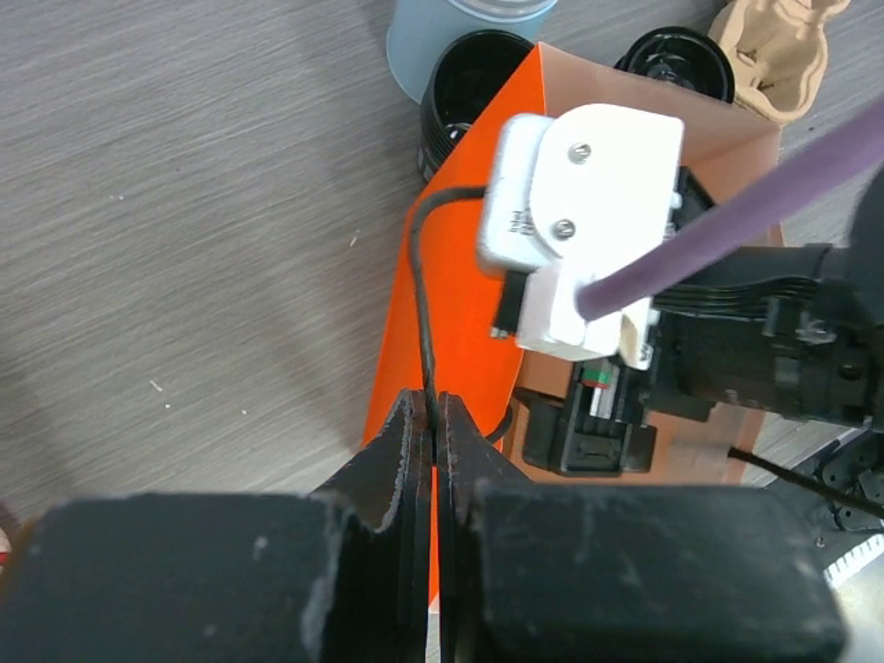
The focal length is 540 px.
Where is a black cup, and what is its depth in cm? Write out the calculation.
Position in the image: (680, 55)
Edges: (635, 43), (732, 73)
Span in the image = sqrt((732 - 635)^2 + (73 - 43)^2) = 102 px
Real span ≈ 7.9 cm
Depth = focal length * real span / span in the image = 540 * 7.9 / 102 = 41.8 cm
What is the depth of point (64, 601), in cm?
3.0
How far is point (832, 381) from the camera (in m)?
0.157
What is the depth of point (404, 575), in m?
0.051
